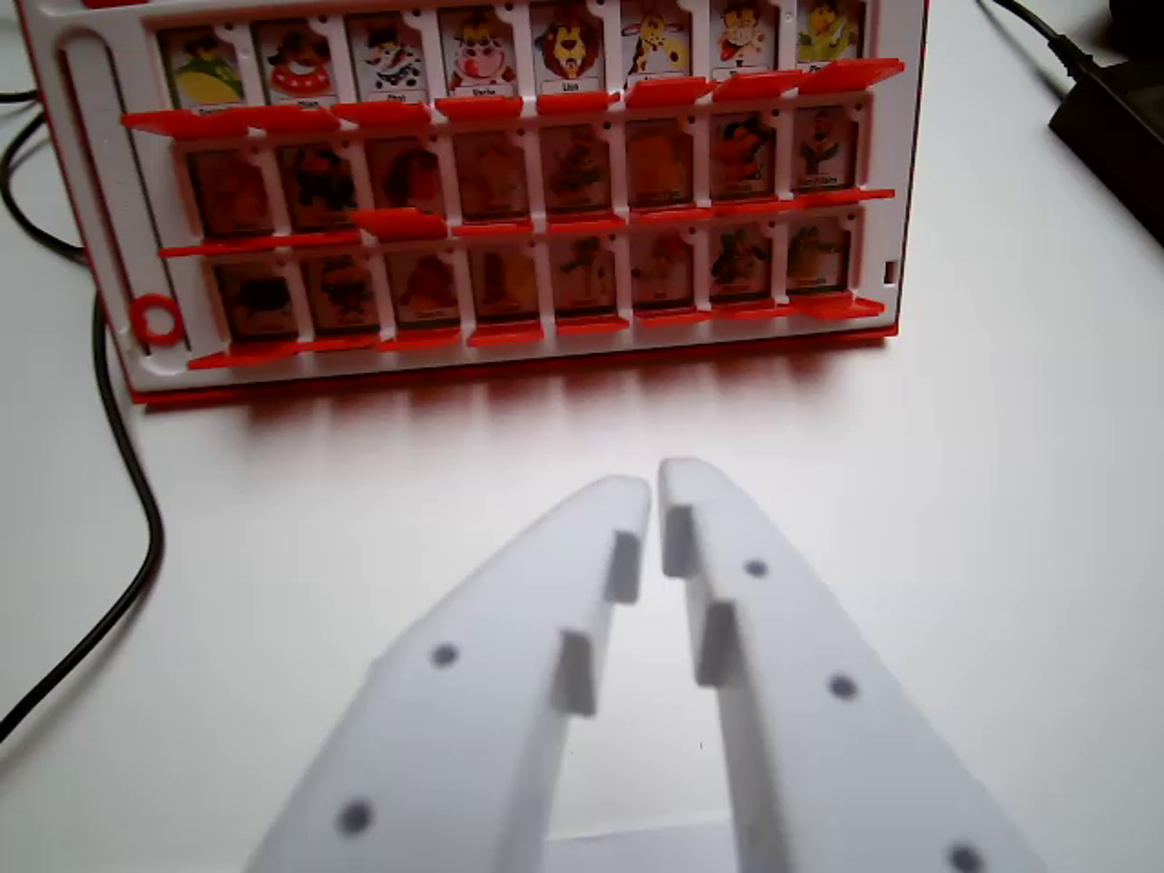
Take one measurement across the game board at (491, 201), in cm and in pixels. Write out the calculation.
Real span ≈ 30.7 cm
Edge pixels: (70, 201), (910, 201)
Span in the image = 910 - 70 = 840 px
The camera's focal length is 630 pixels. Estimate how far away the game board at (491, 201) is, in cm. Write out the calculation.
Distance = focal length × real span / span in the image = 630 × 30.7 / 840 = 23.0 cm
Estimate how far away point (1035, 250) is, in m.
0.292
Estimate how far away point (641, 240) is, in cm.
24.8
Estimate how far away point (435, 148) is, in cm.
22.9
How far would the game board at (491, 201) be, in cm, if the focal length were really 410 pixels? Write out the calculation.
Distance = focal length × real span / span in the image = 410 × 30.7 / 840 = 15.0 cm
